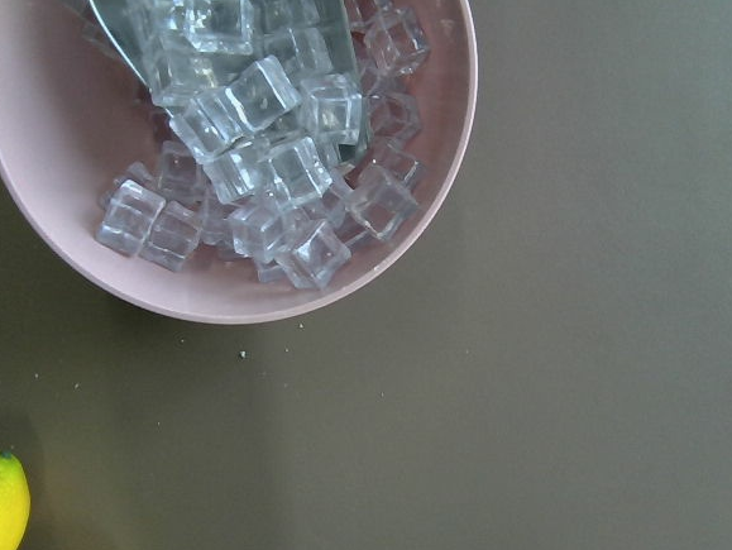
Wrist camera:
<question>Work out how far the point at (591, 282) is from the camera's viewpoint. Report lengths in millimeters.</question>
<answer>339 mm or so.</answer>
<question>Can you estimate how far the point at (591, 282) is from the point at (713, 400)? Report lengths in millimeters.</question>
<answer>~101 mm</answer>
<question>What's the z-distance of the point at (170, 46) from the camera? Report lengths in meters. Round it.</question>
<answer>That's 0.24 m.</answer>
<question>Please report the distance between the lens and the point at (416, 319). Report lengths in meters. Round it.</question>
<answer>Close to 0.34 m.</answer>
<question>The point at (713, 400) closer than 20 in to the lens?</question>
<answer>Yes</answer>
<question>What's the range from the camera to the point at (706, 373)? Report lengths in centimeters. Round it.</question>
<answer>34 cm from the camera.</answer>
